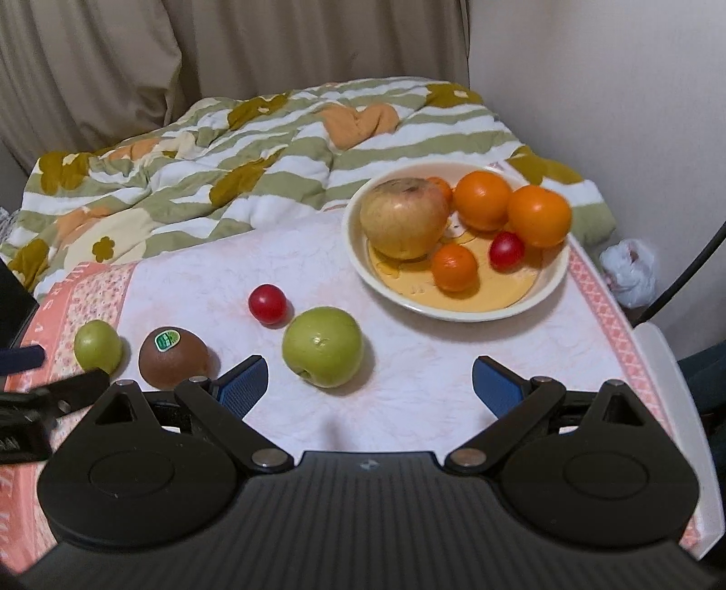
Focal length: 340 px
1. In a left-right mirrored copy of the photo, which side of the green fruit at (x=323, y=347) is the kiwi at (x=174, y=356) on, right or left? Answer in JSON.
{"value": "right"}
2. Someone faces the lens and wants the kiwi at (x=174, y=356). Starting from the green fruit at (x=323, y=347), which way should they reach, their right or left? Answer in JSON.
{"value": "right"}
